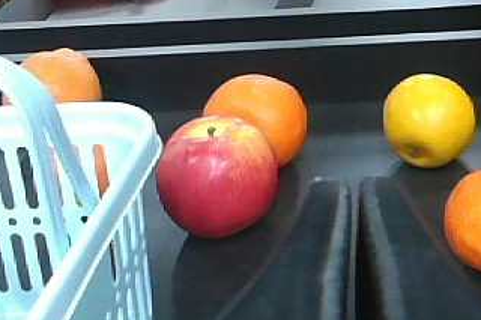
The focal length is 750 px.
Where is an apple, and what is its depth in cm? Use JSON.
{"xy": [217, 173], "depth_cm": 56.8}
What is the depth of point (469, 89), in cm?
81.2
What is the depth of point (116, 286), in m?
0.431
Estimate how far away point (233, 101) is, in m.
0.665
